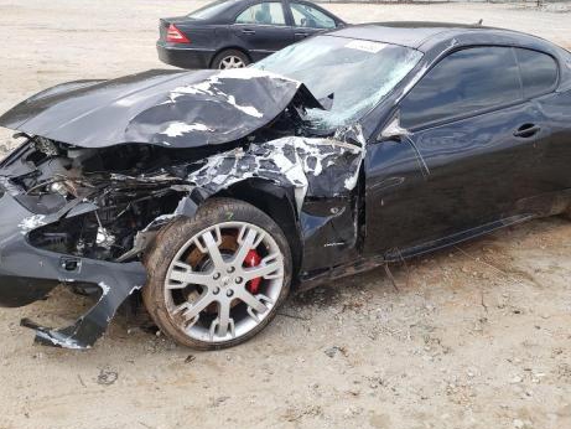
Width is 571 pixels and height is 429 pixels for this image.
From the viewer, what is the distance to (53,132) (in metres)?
3.30

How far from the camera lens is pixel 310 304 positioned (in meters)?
3.58

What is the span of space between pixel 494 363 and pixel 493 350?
123mm

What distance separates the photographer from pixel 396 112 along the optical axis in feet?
11.4

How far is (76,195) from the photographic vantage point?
312cm

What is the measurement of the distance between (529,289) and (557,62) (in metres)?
1.64

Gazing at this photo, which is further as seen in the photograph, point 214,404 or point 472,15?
point 472,15

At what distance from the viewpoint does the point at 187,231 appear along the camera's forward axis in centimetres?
292

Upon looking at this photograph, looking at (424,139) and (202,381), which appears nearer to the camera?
(202,381)

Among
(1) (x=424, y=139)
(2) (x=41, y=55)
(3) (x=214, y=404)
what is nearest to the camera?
(3) (x=214, y=404)

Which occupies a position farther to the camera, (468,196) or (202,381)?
(468,196)

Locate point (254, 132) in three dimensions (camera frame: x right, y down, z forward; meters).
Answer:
(-0.16, -0.42, 3.27)

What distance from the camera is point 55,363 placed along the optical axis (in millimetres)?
3034

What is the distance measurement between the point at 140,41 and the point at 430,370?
1343 centimetres

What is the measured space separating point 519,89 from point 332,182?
5.28 feet

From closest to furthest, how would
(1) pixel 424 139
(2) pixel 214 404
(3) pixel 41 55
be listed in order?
(2) pixel 214 404 → (1) pixel 424 139 → (3) pixel 41 55

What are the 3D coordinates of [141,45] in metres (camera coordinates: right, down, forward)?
(-3.15, -3.72, 14.29)

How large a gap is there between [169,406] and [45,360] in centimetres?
70

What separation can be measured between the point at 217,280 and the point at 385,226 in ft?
3.18

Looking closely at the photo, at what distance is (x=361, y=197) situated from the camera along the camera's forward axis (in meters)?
3.33

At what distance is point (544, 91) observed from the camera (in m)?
4.17

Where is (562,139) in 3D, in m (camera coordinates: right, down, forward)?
(1.81, -0.49, 4.16)

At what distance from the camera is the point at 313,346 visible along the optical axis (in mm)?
3197
